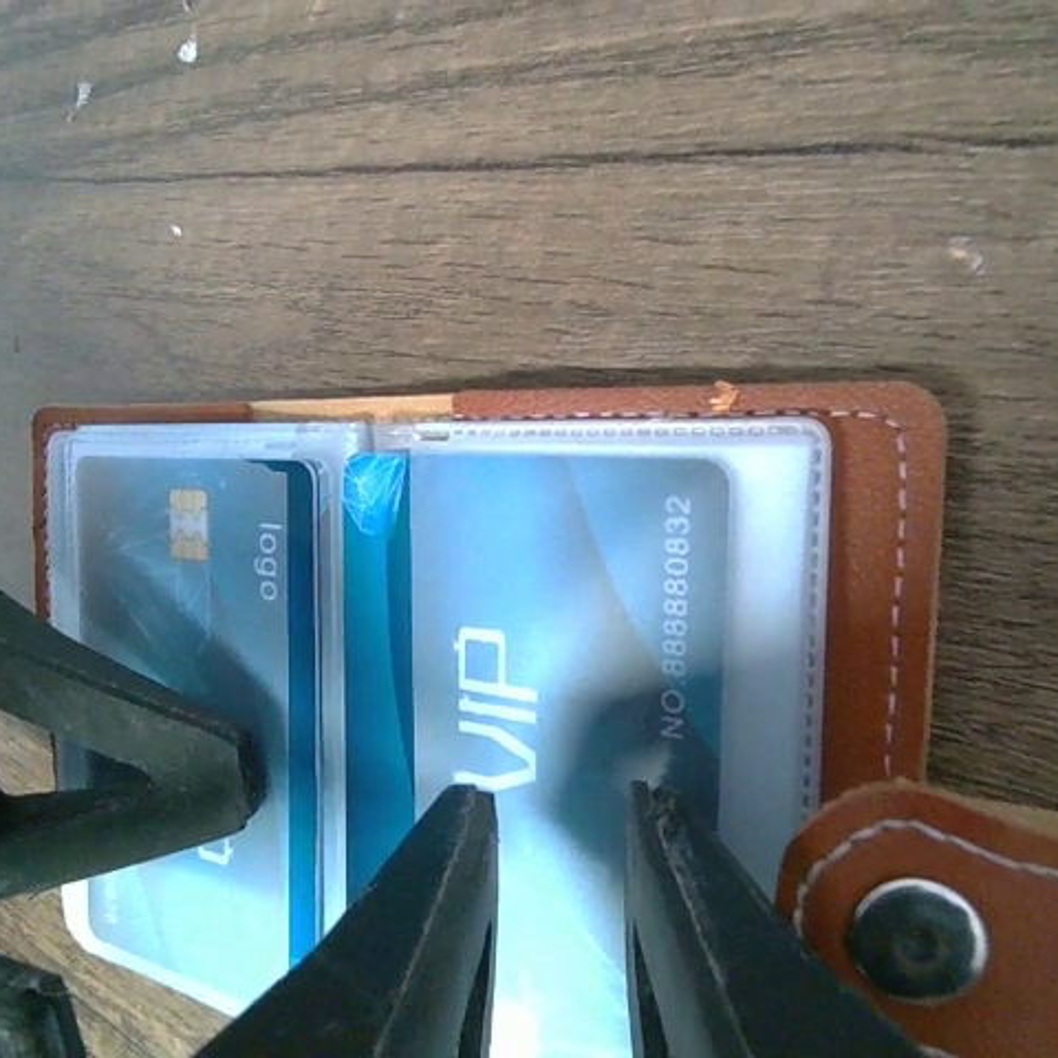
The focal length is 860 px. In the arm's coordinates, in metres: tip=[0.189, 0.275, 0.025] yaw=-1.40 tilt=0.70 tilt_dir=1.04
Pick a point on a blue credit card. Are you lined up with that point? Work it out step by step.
Blue credit card: pixel (536, 596)
Where the gripper would land if it went straight down: (593, 822)
Offset right in the image ~ -0.007 m
Offset up in the image ~ 0.026 m
Image right, in the arm's axes = (cos(yaw), sin(yaw)) = (cos(-1.40), sin(-1.40)) = (0.170, -0.985)
Image up, in the arm's axes = (-sin(yaw), cos(yaw)) = (0.985, 0.170)
Move = offset right * image right + offset up * image up = -0.007 * (0.170, -0.985) + 0.026 * (0.985, 0.170) = (0.024, 0.011) m
Target = tip + move = (0.189, 0.275) + (0.024, 0.011) = (0.213, 0.286) m
Length of the move = sqrt(0.024**2 + 0.011**2) = 0.026 m
Lined up (within 0.02 m)? 0.026 >= 0.02, so no
